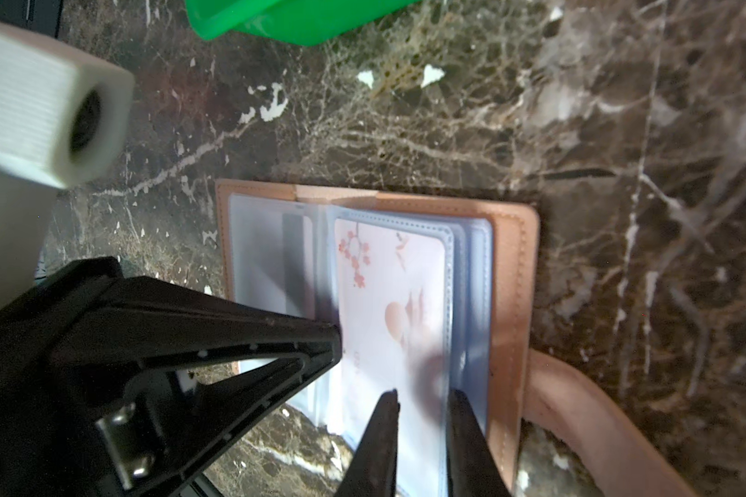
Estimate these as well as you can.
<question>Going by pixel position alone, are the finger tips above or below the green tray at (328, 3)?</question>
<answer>Below</answer>
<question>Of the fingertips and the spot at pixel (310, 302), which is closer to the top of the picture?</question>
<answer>The spot at pixel (310, 302)</answer>
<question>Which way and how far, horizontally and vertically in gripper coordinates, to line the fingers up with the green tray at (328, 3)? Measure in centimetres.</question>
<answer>Left by 2.6 centimetres; up by 10.2 centimetres</answer>
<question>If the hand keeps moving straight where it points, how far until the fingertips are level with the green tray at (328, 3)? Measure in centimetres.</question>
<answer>4.9 centimetres</answer>
